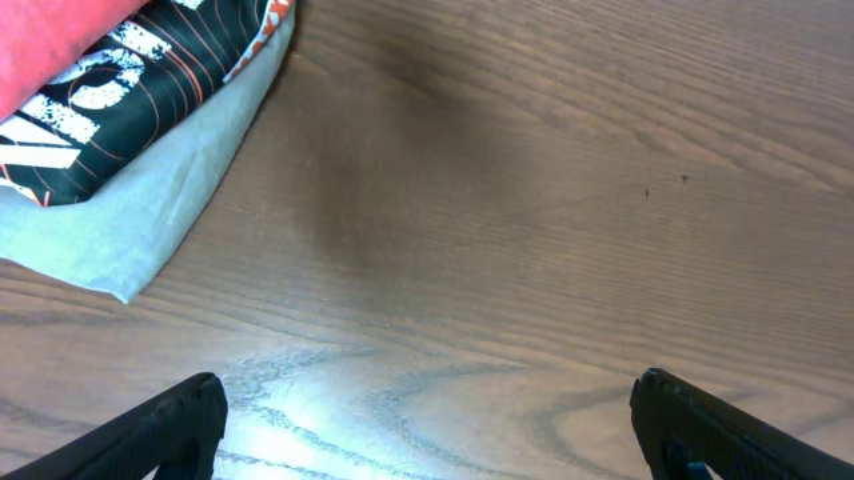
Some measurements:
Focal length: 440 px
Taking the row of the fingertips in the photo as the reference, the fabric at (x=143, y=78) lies above it.
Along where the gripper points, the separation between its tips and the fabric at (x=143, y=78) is 16.5 centimetres.
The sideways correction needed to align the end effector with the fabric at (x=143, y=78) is 14.8 centimetres left.
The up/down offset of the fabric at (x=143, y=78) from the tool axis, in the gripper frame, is 5.0 centimetres up.
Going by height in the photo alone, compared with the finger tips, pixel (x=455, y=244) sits higher.
